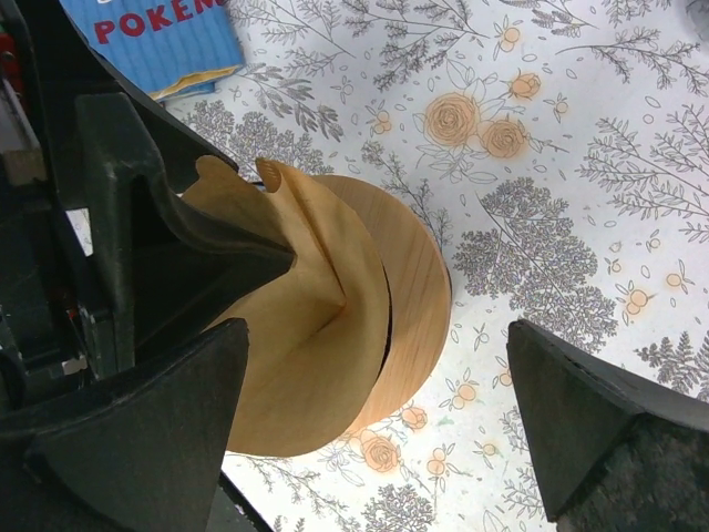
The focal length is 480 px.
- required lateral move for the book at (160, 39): Left.
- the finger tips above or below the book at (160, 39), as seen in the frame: Below.
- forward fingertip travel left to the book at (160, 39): 31.5 centimeters.
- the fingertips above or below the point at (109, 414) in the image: Above.
